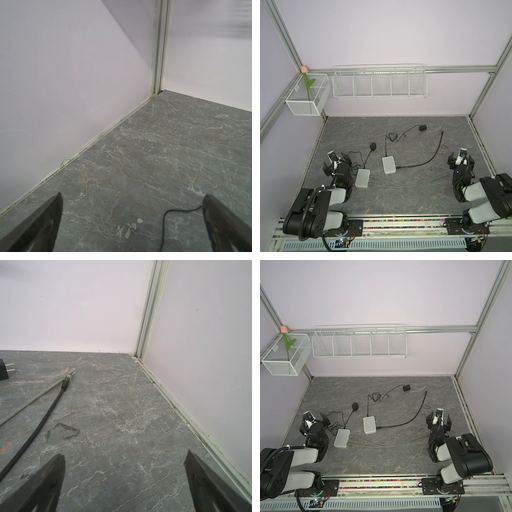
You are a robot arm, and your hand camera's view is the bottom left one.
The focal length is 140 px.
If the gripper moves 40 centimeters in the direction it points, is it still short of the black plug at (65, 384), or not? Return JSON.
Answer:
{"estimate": false}
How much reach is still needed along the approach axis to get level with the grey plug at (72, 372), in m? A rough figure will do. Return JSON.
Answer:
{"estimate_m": 0.26}
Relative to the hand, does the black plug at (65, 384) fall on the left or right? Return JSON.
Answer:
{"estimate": "left"}
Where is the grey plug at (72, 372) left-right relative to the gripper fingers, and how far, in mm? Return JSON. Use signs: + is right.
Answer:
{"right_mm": -127}
